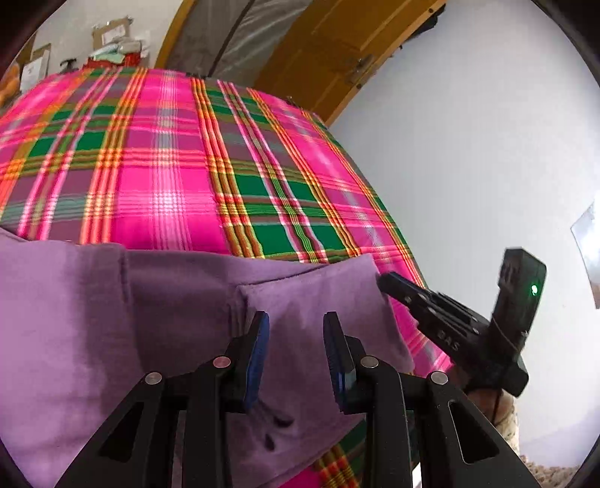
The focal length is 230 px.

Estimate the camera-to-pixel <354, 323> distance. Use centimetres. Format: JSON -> {"value_cm": 19.7}
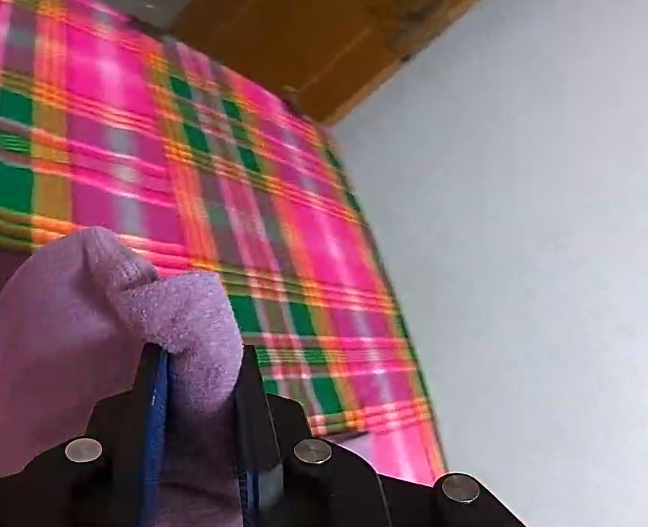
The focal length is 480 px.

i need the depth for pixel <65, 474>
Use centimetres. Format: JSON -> {"value_cm": 6.1}
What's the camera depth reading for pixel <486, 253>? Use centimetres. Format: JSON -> {"value_cm": 115.3}
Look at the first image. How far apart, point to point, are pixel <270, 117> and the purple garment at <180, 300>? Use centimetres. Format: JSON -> {"value_cm": 40.7}
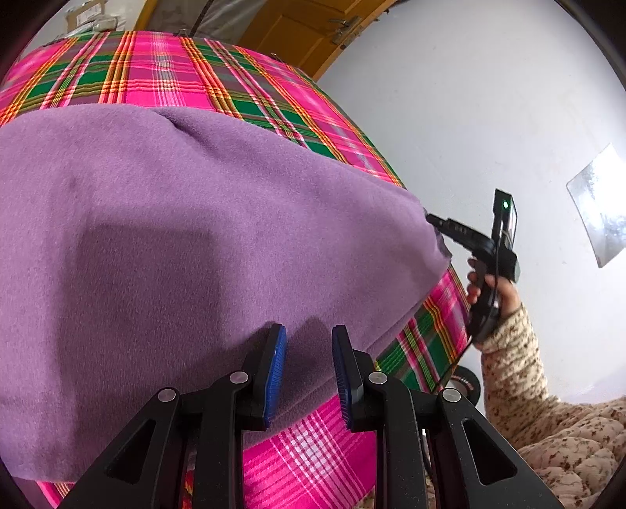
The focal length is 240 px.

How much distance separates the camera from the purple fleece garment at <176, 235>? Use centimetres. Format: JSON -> {"value_cm": 10.7}
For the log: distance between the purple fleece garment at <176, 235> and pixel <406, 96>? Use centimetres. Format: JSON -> {"value_cm": 116.7}
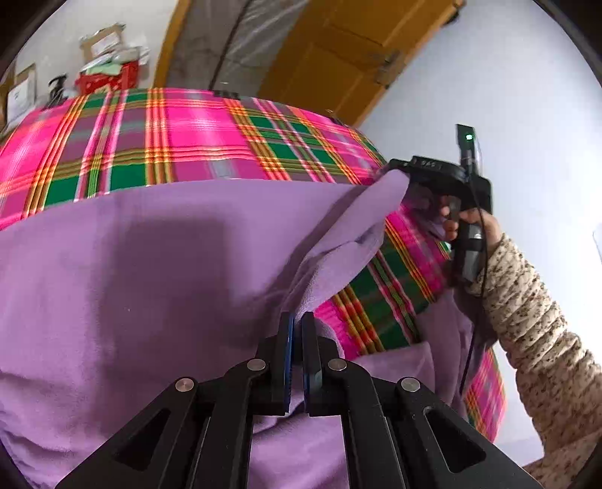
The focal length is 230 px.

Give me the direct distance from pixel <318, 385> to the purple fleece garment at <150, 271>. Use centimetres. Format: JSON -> {"value_cm": 13.2}
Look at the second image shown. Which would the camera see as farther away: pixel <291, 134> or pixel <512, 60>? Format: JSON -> {"value": "pixel <512, 60>"}
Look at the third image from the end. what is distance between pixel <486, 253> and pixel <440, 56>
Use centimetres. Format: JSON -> {"value_cm": 58.8}
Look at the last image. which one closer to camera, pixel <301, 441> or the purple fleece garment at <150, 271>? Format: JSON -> {"value": "pixel <301, 441>"}
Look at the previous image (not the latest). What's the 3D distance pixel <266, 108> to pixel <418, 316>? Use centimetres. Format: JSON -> {"value_cm": 29.6}
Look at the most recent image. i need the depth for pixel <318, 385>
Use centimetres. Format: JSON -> {"value_cm": 7.2}
